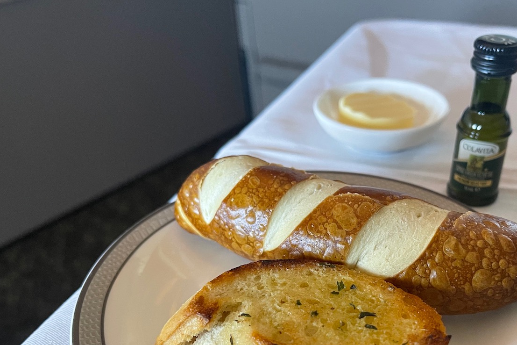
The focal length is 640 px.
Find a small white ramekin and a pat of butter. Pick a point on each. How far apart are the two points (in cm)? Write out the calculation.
Small white ramekin: at (382, 136), depth: about 33.9 cm
Pat of butter: at (375, 111), depth: about 35.4 cm
Gap in the image plane: about 1.7 cm
Depth gap = 35.4 - 33.9 = 1.5 cm
Straight-line distance = sqrt(gap in the image plane^2 + depth gap^2) = sqrt(1.7^2 + 1.5^2) = 2.3 cm
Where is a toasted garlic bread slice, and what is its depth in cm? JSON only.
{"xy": [302, 338], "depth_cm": 22.6}
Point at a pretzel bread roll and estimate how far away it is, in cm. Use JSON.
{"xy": [363, 232], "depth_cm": 25.3}
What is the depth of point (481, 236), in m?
0.245
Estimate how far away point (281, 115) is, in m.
0.396
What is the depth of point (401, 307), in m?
0.234
